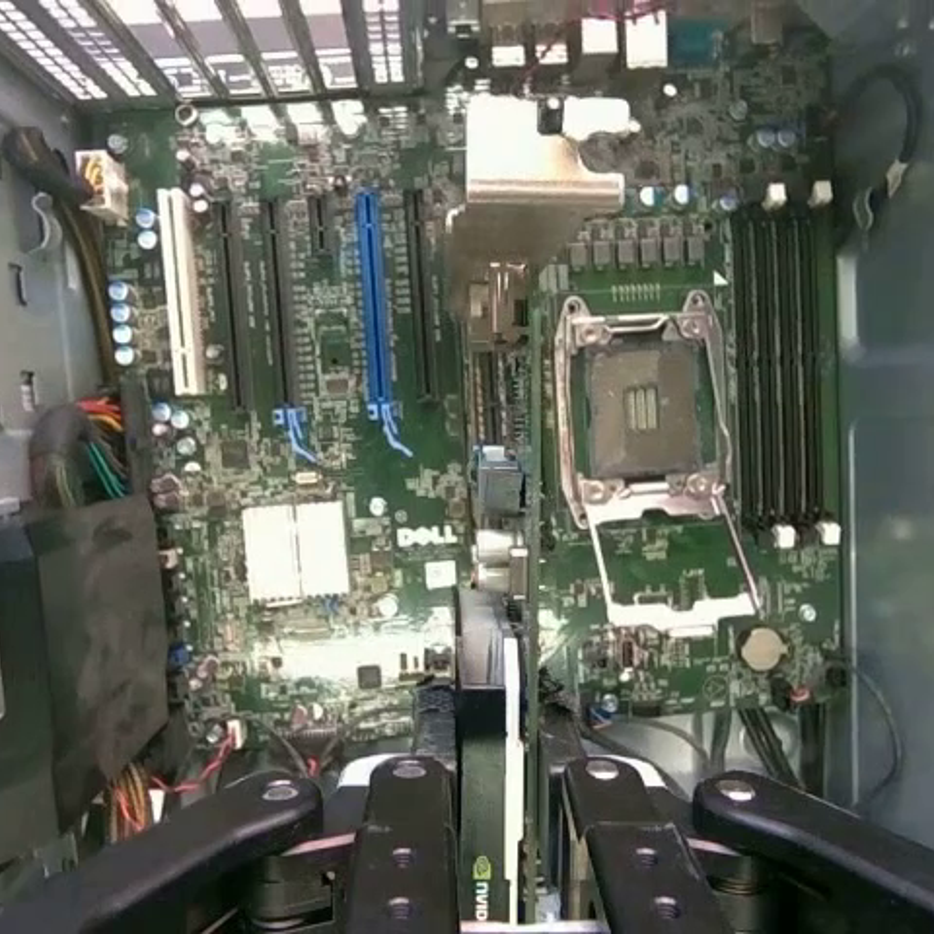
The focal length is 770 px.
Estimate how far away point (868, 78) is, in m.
0.302
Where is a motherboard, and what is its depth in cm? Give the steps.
Location: (362, 462)
Edge pixels: (153, 415), (833, 360)
Size in pixels = sqrt((833 - 153)^2 + (415 - 360)^2) = 682 px
Real size: about 30.3 cm
Distance from the camera = focal length * real size / size in pixels = 770 * 30.3 / 682 = 34.2 cm
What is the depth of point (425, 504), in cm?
34.4
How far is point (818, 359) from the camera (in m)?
0.343
